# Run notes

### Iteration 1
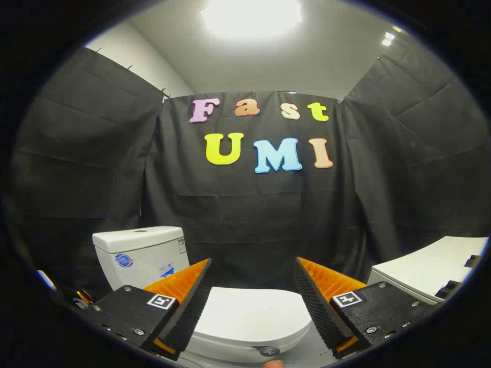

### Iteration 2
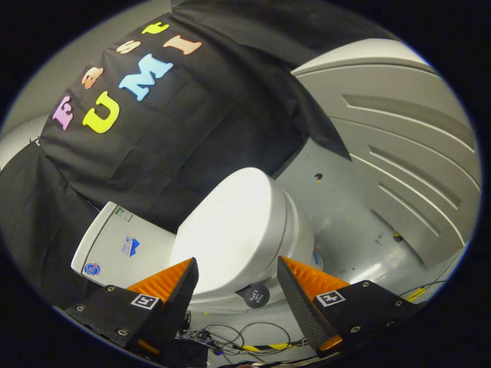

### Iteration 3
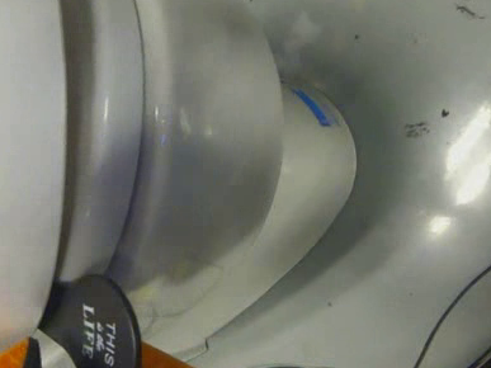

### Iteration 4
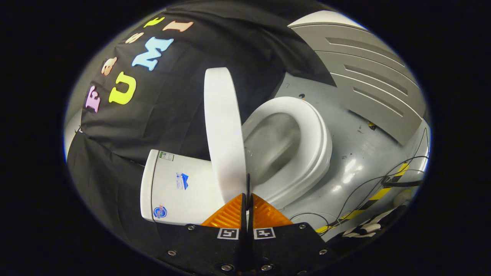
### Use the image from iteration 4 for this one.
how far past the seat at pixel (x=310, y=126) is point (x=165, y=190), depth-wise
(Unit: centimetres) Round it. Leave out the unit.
6

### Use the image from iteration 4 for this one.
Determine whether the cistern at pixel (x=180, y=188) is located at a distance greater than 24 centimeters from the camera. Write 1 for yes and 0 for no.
1

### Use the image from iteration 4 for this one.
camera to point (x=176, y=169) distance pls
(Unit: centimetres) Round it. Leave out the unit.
43

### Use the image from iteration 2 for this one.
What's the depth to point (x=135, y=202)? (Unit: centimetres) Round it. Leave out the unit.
100

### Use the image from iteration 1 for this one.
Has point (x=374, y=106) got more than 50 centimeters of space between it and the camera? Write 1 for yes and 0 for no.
1

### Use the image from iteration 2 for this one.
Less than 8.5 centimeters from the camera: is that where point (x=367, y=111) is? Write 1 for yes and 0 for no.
0

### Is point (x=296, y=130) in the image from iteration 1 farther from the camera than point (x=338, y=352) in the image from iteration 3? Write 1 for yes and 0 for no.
1

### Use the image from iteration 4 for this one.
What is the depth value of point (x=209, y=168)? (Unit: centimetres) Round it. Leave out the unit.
54

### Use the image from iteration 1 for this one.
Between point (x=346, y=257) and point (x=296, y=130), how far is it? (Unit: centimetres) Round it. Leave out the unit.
133

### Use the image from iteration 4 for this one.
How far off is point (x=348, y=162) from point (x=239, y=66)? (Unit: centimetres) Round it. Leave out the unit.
107

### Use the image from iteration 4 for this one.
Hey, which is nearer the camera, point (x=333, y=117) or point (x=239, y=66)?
point (x=333, y=117)

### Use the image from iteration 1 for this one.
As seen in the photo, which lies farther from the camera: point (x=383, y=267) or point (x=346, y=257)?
point (x=346, y=257)

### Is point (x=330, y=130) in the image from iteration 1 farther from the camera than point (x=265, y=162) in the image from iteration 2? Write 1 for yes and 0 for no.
1

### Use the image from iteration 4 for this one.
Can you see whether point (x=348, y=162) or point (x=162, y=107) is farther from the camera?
point (x=162, y=107)

